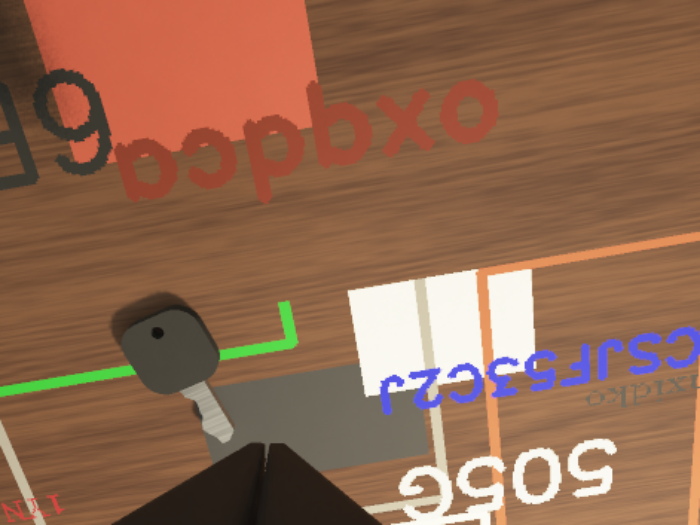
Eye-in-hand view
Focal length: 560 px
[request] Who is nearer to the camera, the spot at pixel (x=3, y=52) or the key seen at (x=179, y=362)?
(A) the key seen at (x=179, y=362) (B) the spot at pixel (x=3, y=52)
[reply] B
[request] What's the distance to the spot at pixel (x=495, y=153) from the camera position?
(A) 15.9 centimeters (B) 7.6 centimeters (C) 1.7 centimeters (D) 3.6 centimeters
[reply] A
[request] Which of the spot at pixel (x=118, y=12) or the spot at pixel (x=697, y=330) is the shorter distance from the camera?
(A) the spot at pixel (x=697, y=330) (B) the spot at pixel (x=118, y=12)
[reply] B
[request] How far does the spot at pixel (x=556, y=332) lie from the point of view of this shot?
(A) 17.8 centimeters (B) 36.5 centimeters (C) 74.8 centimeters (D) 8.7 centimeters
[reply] A
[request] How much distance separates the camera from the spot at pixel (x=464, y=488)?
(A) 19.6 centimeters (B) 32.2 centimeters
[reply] A
